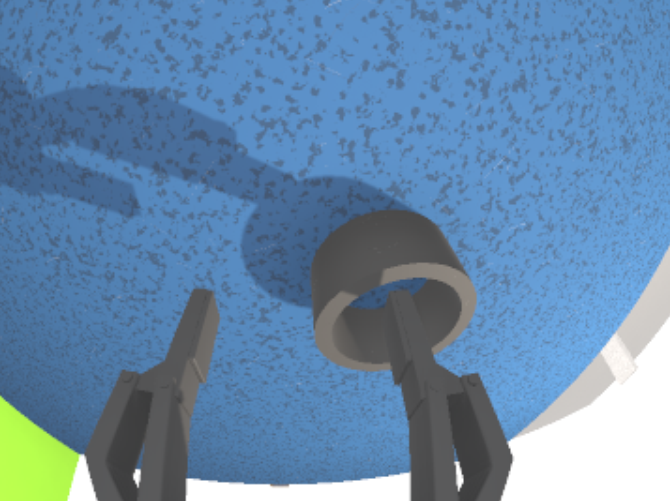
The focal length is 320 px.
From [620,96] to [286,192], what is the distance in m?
0.247

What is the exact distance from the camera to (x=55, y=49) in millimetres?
97

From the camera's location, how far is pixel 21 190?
141 mm

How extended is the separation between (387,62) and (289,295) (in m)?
0.158

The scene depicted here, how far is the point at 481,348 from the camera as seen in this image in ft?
0.987

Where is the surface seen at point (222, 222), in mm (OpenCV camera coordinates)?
(-65, -16, 178)

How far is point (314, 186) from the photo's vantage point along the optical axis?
0.171 meters

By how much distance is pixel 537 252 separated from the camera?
0.226 meters

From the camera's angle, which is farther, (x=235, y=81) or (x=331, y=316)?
(x=331, y=316)

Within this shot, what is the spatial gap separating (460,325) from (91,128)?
242 millimetres

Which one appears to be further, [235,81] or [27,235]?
[27,235]

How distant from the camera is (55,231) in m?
0.165

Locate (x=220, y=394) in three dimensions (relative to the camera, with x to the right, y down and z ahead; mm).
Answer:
(-118, 158, 308)

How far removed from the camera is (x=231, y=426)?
1.213ft

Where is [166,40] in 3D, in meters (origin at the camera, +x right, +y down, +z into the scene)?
(-0.076, -0.097, 0.112)

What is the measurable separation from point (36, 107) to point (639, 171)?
44.7 centimetres

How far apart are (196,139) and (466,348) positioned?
294 mm

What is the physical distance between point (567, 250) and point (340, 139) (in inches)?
8.70

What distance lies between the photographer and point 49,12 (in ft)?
0.274

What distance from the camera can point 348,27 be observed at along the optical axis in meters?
0.121
